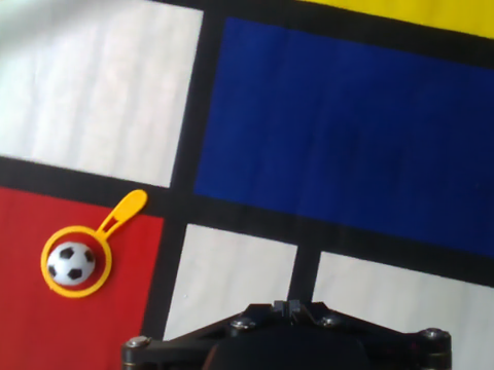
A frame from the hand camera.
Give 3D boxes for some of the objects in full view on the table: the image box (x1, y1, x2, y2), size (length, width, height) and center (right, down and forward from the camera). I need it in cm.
- small soccer ball: [47, 242, 96, 286]; [3.3, 3.2, 3.0]; [-14.0, 6.3, 40.3] cm

